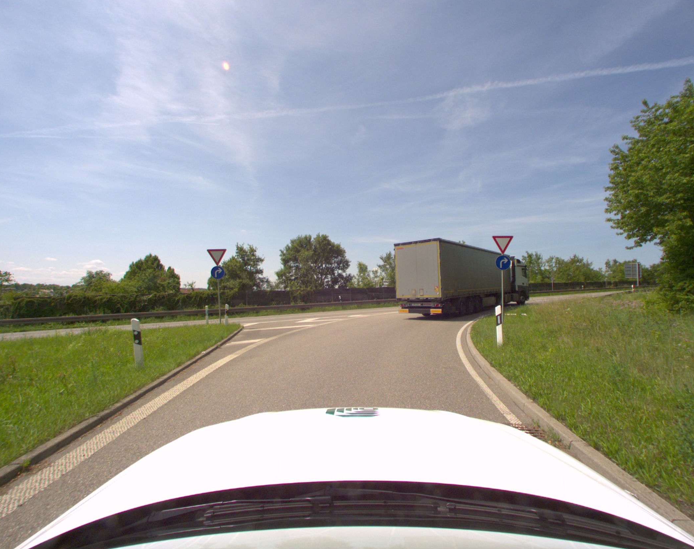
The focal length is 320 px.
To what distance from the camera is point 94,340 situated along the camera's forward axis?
405 inches

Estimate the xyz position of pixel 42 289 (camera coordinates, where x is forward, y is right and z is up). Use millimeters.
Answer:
(26140, -24792, -1204)

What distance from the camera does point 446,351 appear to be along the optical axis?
7.71 meters

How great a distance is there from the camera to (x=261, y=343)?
945 centimetres

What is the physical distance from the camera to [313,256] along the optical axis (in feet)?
147

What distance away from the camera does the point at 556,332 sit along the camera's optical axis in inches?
350

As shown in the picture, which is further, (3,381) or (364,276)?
(364,276)

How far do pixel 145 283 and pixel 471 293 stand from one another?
1075 inches

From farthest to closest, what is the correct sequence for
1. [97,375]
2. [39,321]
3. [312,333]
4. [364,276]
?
[364,276]
[39,321]
[312,333]
[97,375]

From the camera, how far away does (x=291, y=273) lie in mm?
41339

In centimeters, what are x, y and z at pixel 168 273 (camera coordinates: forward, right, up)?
(4480, -2485, 9)

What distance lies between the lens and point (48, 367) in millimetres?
6154

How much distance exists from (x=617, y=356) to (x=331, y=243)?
121 feet

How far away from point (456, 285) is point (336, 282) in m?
29.1

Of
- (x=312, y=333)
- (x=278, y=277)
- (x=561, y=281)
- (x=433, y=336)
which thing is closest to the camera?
(x=433, y=336)

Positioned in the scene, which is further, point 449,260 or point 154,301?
point 154,301

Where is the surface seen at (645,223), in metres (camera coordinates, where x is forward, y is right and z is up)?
(12.81, 11.90, 1.99)

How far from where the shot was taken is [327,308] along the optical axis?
29.6m

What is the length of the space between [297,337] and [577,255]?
8250 cm

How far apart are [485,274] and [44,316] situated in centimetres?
2858

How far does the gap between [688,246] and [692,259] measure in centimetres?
53

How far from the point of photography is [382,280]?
35572mm

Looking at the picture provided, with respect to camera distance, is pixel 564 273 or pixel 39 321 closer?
pixel 39 321
